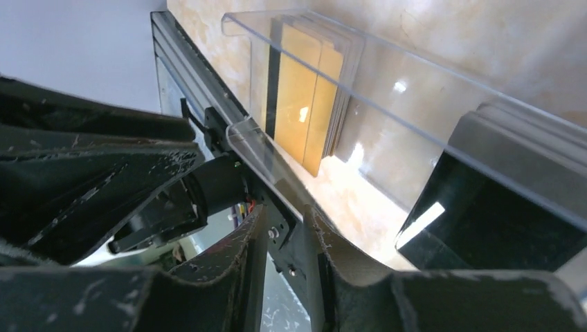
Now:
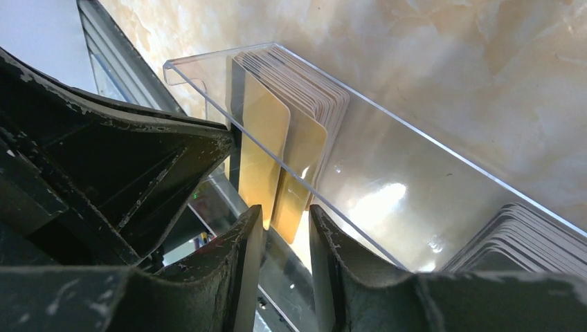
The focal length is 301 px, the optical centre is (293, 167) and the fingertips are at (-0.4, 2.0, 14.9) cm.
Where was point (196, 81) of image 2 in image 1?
[249, 27]
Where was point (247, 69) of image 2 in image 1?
[284, 22]
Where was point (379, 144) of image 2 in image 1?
[389, 78]
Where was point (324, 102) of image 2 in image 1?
[343, 43]
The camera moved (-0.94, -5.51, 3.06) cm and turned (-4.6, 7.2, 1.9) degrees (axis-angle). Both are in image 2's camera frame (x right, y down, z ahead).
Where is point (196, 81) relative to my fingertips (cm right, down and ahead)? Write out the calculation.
Same point in image 1: (249, 27)
Lens distortion: small
With the camera's turn undone = (249, 27) rotated by (4.6, -7.2, -1.9) degrees = (201, -6)
Parallax in y = -6 - 81 = -87 px
Pixels from centre = -6 - 167 = -173 px
Depth = (focal length × move down - pixels from centre × move ahead) / parallax = (301 × (-5.51) - (-173) × 3.06) / (-87) = (-1658.51 - (-529.38)) / (-87) = -1129.13 / (-87) = 13.0 cm
Right of the camera = (x - centre x) × depth / focal length = (196 - 293) × 13.0 / 301 = -4.2 cm
Down from the camera = (y - centre y) × depth / focal length = (81 - 167) × 13.0 / 301 = -3.7 cm
Offset = (right, down, depth) - fingertips = (-4.2, -3.7, 13.0) - (-0.4, 2.0, 14.9) = (-3.8, -5.7, -1.9) cm
If I closed now, would that point be between the fingertips? no
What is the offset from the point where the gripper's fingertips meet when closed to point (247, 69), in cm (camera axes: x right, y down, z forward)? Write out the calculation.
Same point in image 1: (284, 22)
Lens distortion: small
With the camera's turn undone = (284, 22) rotated by (4.6, -7.2, -1.9) degrees = (239, -10)
Parallax in y = -10 - 69 = -79 px
Pixels from centre = -10 - 167 = -177 px
Depth = (focal length × move down - pixels from centre × move ahead) / parallax = (301 × (-5.51) - (-177) × 3.06) / (-79) = (-1658.51 - (-541.62)) / (-79) = -1116.89 / (-79) = 14.1 cm
Right of the camera = (x - centre x) × depth / focal length = (247 - 293) × 14.1 / 301 = -2.2 cm
Down from the camera = (y - centre y) × depth / focal length = (69 - 167) × 14.1 / 301 = -4.6 cm
Offset = (right, down, depth) - fingertips = (-2.2, -4.6, 14.1) - (-0.4, 2.0, 14.9) = (-1.8, -6.6, -0.8) cm
If I closed now, would that point be between the fingertips? no
